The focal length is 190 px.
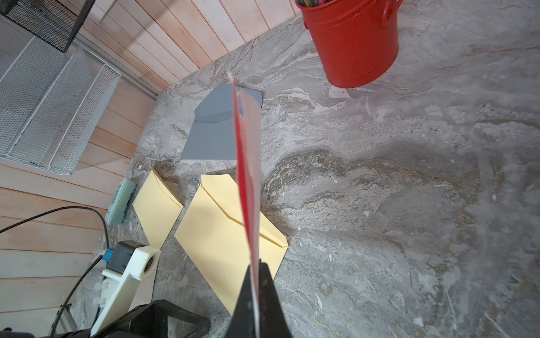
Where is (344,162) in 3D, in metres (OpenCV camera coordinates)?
(0.107, -0.006, 0.237)

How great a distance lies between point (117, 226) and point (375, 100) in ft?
2.23

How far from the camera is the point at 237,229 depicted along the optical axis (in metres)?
0.29

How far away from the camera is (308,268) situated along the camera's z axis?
0.22m

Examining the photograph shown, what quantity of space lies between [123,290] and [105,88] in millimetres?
639

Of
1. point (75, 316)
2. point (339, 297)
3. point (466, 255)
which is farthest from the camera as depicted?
point (75, 316)

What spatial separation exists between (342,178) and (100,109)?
732mm

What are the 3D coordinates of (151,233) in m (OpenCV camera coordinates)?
(-0.247, 0.141, 0.431)

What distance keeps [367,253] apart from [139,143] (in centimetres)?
75.4

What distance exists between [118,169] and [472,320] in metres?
0.87

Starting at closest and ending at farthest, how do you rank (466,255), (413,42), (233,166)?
1. (466,255)
2. (413,42)
3. (233,166)

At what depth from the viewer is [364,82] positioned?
256mm

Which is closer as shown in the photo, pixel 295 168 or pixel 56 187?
pixel 295 168

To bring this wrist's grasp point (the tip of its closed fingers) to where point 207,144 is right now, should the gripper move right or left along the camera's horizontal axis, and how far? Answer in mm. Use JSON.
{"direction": "left", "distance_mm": 116}

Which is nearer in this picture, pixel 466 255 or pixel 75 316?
pixel 466 255

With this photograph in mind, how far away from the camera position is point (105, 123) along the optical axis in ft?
2.15

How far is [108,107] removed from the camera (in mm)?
665

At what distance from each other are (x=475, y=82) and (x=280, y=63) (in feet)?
0.93

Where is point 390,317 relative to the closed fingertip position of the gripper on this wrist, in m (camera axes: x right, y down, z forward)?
(0.115, 0.073, 0.071)

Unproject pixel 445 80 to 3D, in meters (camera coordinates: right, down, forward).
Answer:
(0.203, -0.088, 0.206)

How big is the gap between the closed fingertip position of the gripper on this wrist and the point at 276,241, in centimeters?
16.3

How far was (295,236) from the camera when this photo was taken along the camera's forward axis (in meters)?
0.24

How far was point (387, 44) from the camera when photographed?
0.715 feet

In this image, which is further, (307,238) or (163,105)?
(163,105)

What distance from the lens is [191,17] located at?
489 mm

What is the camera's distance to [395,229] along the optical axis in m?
0.18

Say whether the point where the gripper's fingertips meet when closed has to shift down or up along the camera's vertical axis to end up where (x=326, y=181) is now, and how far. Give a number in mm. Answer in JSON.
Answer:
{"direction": "up", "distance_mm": 34}
